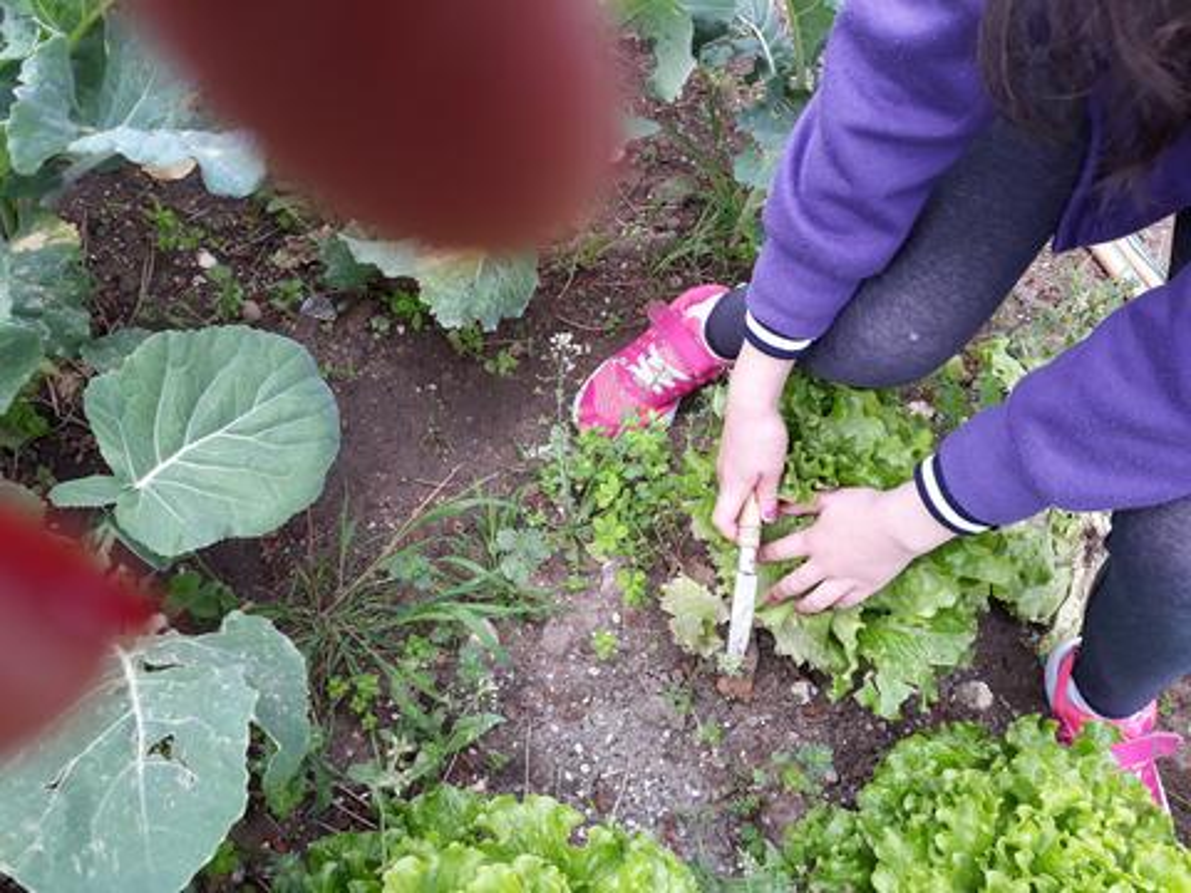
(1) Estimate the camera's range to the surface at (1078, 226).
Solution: 1.62 metres
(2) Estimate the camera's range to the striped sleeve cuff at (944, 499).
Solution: 1.67 metres
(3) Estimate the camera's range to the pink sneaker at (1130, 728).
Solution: 1.91 metres
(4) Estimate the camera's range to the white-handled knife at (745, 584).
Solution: 1.82 metres
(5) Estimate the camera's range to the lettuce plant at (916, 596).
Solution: 1.81 metres
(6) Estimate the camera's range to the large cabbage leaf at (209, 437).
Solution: 1.75 metres
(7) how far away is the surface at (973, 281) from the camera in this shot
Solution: 1.78 metres
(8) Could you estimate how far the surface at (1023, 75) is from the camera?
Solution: 1.38 metres
